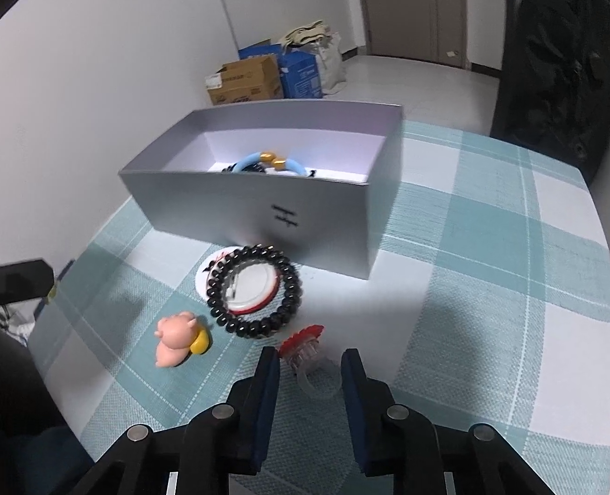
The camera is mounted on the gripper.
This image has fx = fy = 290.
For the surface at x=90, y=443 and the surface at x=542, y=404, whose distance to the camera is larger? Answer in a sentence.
The surface at x=90, y=443 is more distant.
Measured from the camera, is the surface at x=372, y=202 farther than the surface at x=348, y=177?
no
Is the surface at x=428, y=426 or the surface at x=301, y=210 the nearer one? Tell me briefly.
The surface at x=428, y=426.
